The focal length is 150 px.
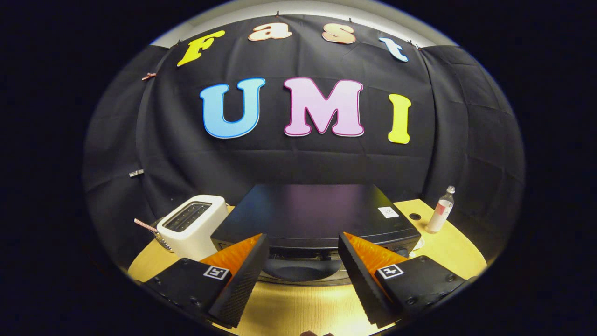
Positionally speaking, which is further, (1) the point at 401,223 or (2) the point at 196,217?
(2) the point at 196,217

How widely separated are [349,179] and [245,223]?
0.603 m

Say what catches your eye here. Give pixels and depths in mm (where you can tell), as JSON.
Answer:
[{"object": "toaster oven", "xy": [316, 212], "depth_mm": 264}, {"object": "white slot toaster", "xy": [191, 227], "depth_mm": 232}, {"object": "small clear bottle", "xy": [441, 211]}]

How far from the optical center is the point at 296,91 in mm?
584

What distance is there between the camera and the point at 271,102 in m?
0.595

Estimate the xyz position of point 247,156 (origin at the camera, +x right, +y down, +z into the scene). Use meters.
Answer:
(-0.249, -0.092, 0.659)

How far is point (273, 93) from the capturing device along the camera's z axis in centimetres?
57.9

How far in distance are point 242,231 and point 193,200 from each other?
27.6 cm

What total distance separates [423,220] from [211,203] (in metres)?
0.740

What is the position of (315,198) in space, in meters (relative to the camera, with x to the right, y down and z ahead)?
(0.026, 0.058, 0.319)

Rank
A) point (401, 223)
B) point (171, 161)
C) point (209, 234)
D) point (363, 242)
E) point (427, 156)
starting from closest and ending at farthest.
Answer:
point (363, 242) < point (401, 223) < point (209, 234) < point (171, 161) < point (427, 156)

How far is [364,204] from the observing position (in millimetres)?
283

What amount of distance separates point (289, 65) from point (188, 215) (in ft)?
2.539

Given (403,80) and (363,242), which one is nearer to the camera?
(363,242)

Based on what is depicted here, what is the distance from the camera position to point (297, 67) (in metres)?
0.543

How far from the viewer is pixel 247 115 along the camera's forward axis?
0.600m

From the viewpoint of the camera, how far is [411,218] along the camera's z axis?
471 millimetres

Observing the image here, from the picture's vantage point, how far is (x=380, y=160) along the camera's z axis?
71.8cm
